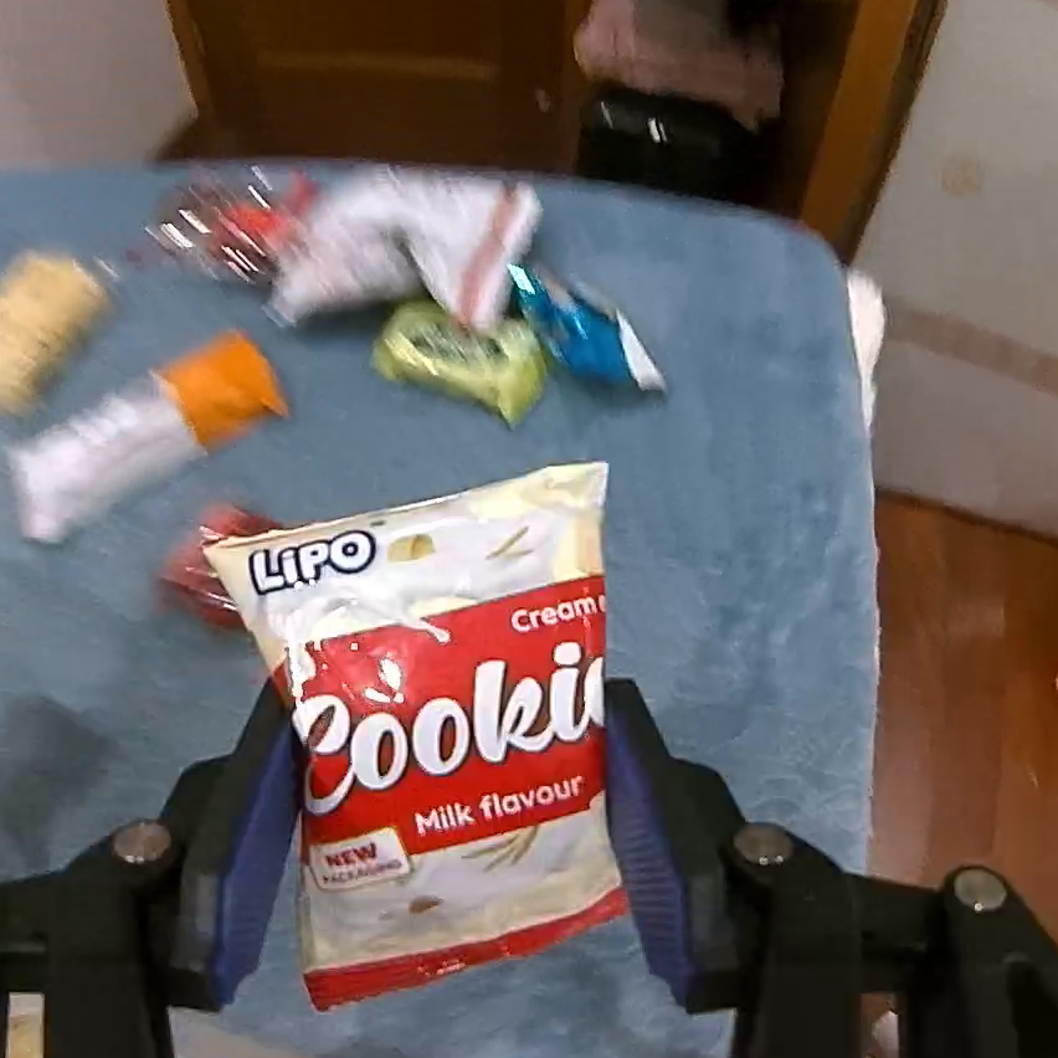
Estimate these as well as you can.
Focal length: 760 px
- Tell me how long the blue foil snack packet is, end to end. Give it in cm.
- 7.5 cm.
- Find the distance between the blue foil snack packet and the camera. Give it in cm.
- 30.9 cm.
